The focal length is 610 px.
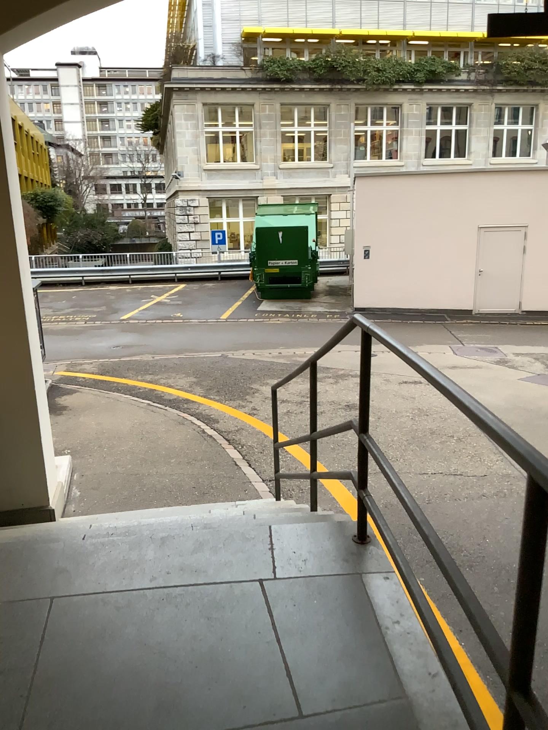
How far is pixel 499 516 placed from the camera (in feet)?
15.1

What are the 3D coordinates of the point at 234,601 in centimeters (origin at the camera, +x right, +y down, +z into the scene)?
(-14, 87, 215)

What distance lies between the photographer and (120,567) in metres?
2.36

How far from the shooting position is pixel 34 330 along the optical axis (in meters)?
4.24

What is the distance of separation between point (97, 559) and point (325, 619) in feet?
3.14

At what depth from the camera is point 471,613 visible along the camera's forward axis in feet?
4.12

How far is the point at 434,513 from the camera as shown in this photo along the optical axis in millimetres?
4570

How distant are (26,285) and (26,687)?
2.92 m

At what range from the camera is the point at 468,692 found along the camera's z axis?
1495 mm

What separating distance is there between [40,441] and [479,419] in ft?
12.3

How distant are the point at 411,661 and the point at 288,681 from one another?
38 centimetres

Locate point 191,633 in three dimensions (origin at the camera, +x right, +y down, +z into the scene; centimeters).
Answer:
(-27, 91, 199)

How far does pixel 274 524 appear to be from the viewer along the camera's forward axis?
107 inches

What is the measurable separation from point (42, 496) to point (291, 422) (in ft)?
6.31

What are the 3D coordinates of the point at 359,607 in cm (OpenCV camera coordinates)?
(30, 87, 211)

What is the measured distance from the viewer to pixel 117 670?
72.3 inches

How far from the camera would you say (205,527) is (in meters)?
2.67
